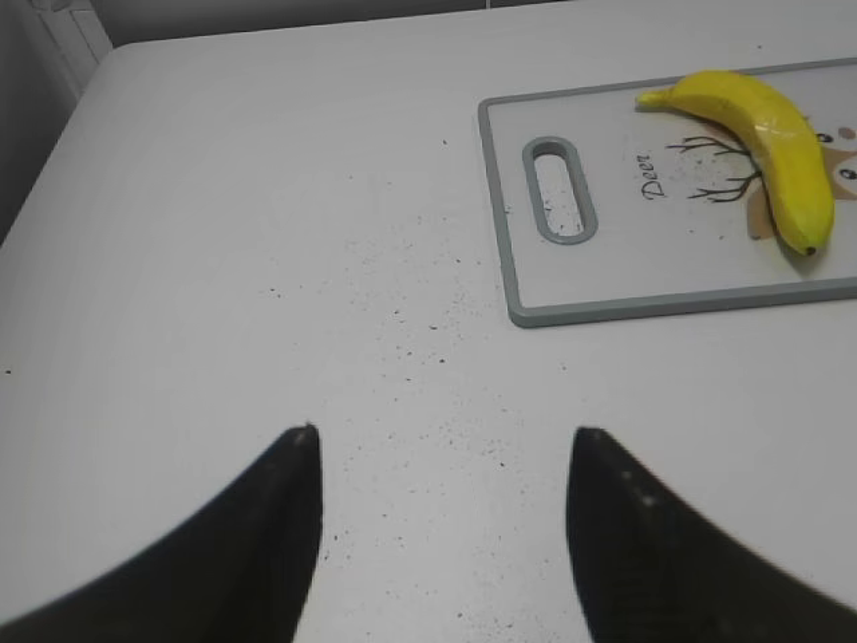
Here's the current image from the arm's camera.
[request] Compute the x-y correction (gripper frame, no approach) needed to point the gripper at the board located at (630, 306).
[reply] You'd move 11.5 cm right and 6.8 cm down.
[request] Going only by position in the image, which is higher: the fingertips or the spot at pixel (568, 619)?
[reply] In the image, the fingertips appear higher than the spot at pixel (568, 619).
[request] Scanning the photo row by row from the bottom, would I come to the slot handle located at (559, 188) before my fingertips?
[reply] No.
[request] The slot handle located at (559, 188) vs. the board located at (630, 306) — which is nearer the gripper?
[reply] Should be the board.
